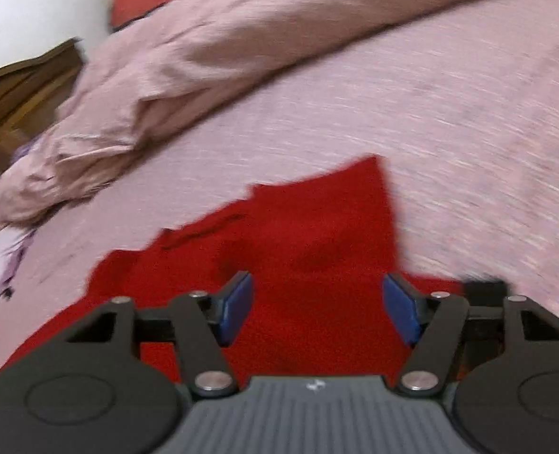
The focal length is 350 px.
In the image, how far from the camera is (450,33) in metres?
0.449

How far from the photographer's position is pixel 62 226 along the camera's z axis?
0.758 meters

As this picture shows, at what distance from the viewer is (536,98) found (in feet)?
0.886

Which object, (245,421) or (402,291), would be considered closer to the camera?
(245,421)

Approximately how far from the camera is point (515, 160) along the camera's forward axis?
24.3 centimetres

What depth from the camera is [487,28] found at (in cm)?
40.9

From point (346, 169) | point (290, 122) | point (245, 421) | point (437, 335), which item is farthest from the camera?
point (290, 122)

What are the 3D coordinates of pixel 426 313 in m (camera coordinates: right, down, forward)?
(0.040, 0.025, 0.090)

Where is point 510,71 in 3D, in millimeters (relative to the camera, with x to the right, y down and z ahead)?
(269, -179, 319)

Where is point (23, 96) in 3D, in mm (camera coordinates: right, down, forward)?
(-1373, -628, 1402)

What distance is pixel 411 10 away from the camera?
0.525m

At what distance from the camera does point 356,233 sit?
0.852 feet

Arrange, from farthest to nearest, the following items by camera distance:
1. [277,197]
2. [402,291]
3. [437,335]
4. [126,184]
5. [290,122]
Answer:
[126,184] > [290,122] > [277,197] > [402,291] > [437,335]

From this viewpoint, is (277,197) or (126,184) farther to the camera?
(126,184)

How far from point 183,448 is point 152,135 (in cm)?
74.4

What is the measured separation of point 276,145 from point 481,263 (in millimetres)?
329

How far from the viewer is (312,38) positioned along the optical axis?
0.580 m

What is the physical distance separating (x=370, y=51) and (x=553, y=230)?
453 millimetres

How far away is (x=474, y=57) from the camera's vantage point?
1.232 feet

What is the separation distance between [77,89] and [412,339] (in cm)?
149.5

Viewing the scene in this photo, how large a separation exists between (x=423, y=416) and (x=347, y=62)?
588 mm

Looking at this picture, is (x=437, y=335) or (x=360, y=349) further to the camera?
(x=360, y=349)

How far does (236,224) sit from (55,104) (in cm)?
176.6
